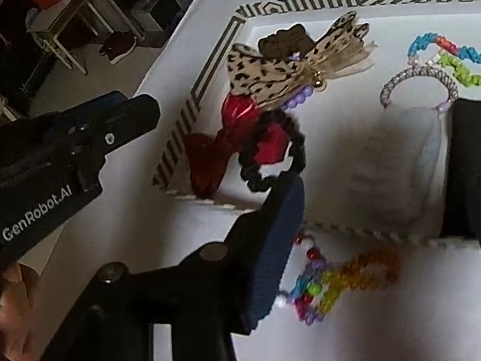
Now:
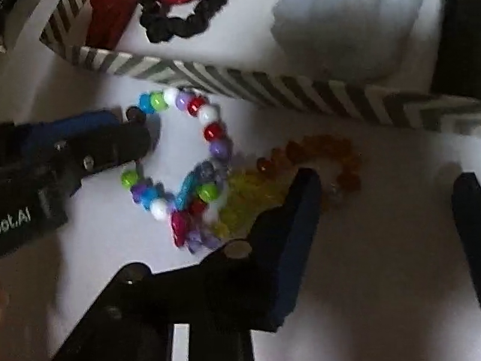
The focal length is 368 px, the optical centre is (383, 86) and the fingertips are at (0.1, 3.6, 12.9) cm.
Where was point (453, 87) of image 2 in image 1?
[454, 227]
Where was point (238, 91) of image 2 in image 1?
[328, 231]
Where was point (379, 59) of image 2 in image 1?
[412, 212]
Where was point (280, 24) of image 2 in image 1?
[353, 196]
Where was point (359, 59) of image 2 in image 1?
[401, 216]
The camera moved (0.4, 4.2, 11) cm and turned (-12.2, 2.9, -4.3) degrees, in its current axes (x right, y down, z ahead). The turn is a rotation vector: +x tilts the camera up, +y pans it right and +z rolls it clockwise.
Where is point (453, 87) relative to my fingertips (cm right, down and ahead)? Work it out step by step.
Same point in image 1: (454, 227)
Lens distortion: too large to triangulate
Depth by eye ~ 12.0 cm
Right of the camera = (x - centre x) * depth / focal length = (453 - 383) * 12.0 / 368 = 2.3 cm
Down from the camera = (y - centre y) * depth / focal length = (87 - 86) * 12.0 / 368 = 0.0 cm
Offset = (right, down, depth) - fingertips = (2.3, 0.0, 12.0) - (0.1, 3.6, 12.9) = (2.2, -3.6, -0.9) cm
Between the fingers? no
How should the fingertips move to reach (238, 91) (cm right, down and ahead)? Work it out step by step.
Same point in image 1: (328, 231)
Lens distortion: large, but it mostly cancels out here
With the camera's turn undone = (328, 231) rotated by (12.2, -2.9, 4.3) degrees = (305, 142)
Parallax in x = 305 - 238 = 67 px
Pixels from centre = 305 - 383 = -78 px
Depth = (focal length * move right - pixels from centre * move ahead) / parallax = (368 * 0.4 - (-78) * 11) / 67 = (147.2 - (-858)) / 67 = 1005.2 / 67 = 15.0 cm
Right of the camera ~ -6.2 cm
Down from the camera ~ 0.2 cm
Offset = (right, down, depth) - fingertips = (-6.2, 0.2, 15.0) - (0.1, 3.6, 12.9) = (-6.3, -3.4, 2.1) cm
Between the fingers? no
